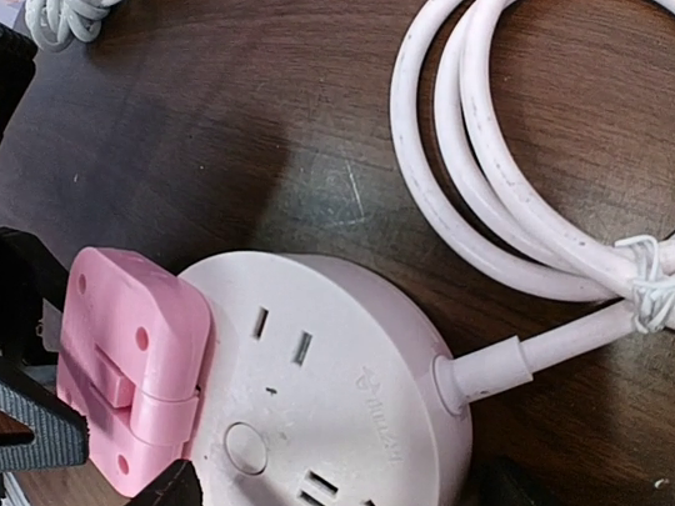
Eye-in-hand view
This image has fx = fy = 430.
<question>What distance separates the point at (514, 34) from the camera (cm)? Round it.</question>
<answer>About 10 cm.</answer>
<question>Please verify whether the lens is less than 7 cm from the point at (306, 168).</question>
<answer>no</answer>
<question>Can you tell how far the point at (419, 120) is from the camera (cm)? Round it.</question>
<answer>Close to 11 cm.</answer>
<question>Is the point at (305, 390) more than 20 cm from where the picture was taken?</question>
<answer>no</answer>
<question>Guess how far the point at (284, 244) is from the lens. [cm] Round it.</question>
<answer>Roughly 13 cm from the viewpoint.</answer>
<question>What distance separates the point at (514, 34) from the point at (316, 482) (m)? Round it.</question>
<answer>~0.12 m</answer>
